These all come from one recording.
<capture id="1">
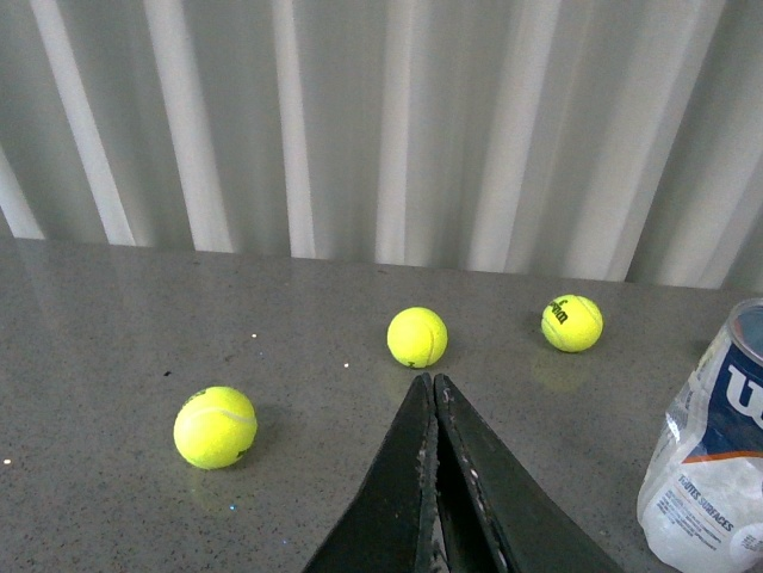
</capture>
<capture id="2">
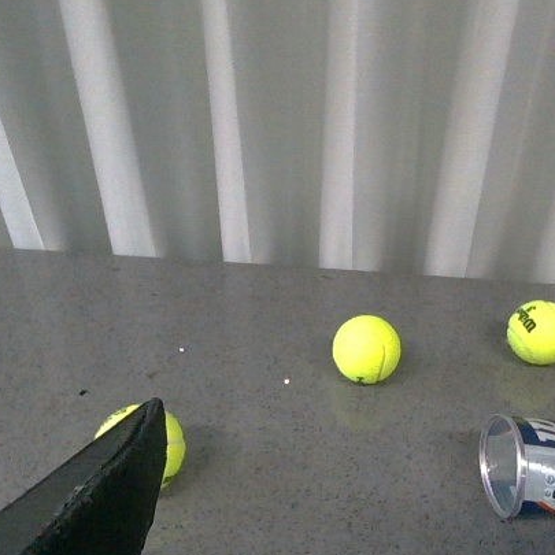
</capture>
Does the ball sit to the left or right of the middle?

right

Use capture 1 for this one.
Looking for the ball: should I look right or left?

left

